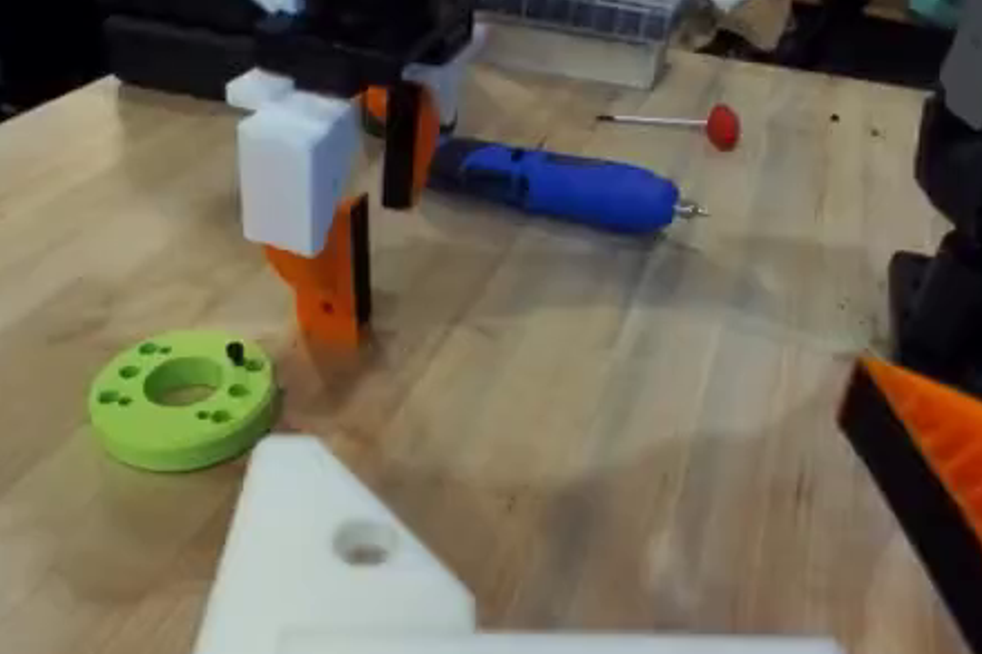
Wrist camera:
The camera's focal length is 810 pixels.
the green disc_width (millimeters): 85
